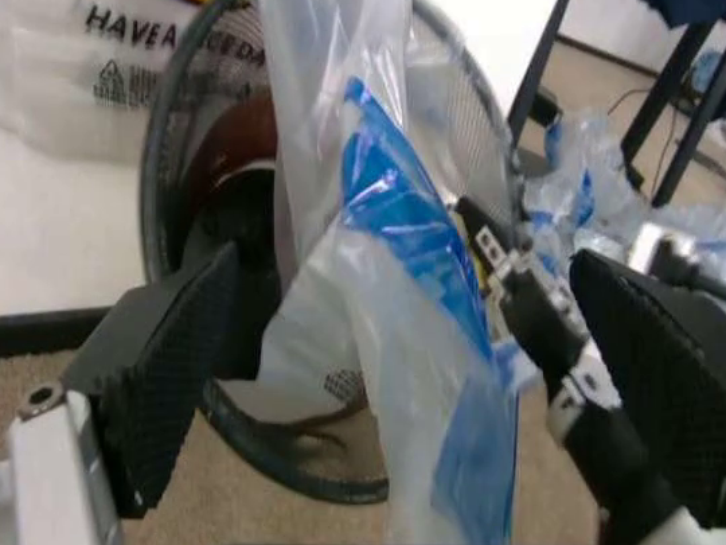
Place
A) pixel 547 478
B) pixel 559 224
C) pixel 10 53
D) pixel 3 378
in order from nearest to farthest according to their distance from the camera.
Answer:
pixel 10 53 → pixel 3 378 → pixel 547 478 → pixel 559 224

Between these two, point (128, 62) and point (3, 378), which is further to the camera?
point (3, 378)

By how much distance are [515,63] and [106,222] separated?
0.593 meters

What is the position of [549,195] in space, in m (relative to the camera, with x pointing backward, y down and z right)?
(-0.923, -0.123, 0.400)

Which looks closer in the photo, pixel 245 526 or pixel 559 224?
pixel 245 526

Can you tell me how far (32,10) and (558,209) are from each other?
2.923 ft

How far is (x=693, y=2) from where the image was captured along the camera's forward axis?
0.878 m

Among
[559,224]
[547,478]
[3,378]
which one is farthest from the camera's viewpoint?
[559,224]

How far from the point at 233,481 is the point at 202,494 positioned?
0.128 ft

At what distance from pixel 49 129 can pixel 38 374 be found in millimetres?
243

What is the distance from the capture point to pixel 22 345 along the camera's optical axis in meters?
0.530

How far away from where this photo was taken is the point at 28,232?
473mm

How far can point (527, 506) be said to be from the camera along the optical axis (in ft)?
2.211

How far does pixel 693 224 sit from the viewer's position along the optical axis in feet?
3.466

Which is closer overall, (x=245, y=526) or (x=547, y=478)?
(x=245, y=526)

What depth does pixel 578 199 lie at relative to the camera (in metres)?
1.014

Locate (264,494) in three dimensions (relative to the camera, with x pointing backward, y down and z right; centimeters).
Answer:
(-56.6, 21.4, -12.6)

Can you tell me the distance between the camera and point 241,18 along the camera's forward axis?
43.9 cm

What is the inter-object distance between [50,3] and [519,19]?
567 millimetres

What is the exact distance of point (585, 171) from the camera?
100.9cm

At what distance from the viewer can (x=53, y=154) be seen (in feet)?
1.443

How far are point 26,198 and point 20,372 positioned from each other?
17.7 centimetres

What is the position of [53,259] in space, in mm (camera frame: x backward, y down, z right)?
(-501, -12, -355)
